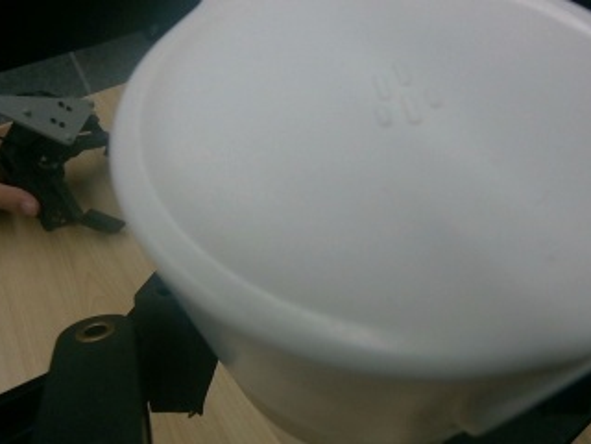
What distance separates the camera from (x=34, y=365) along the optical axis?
364 millimetres

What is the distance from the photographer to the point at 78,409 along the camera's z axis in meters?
0.061

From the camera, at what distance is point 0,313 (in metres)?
0.392

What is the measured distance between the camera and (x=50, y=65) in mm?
1437

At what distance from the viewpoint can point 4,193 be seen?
38.2 centimetres

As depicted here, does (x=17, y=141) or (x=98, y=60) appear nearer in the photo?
(x=17, y=141)

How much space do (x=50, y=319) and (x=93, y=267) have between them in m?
0.059

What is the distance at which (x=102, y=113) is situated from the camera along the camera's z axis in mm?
551

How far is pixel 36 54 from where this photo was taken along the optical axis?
50.21 inches

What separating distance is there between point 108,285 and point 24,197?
0.111 m

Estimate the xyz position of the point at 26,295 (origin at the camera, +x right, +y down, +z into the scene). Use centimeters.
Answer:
(-25.9, 7.1, 40.2)

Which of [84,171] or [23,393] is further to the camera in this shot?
[84,171]

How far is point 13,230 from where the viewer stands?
1.453 ft

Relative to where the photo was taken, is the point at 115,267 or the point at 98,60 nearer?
the point at 115,267

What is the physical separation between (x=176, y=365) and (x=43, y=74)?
1673mm

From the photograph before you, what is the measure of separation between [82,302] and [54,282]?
0.039 metres

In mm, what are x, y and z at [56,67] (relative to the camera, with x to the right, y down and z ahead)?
(-835, -541, 1447)
